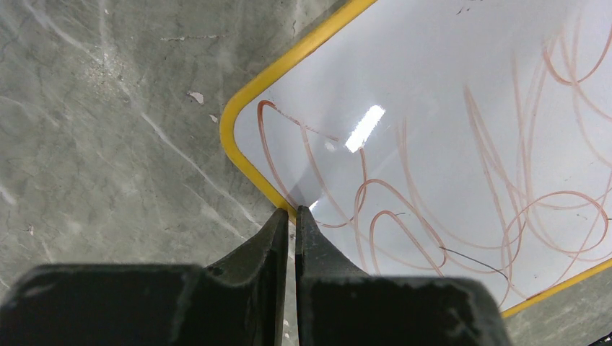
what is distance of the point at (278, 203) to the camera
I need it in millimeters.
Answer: 151 millimeters
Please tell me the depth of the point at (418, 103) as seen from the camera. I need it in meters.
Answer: 0.133 meters
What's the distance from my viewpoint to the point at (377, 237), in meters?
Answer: 0.165 meters
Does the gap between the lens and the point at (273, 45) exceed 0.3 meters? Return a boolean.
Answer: false
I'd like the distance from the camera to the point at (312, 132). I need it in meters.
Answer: 0.136 meters
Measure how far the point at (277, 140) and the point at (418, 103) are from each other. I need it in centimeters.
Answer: 6.2 centimeters
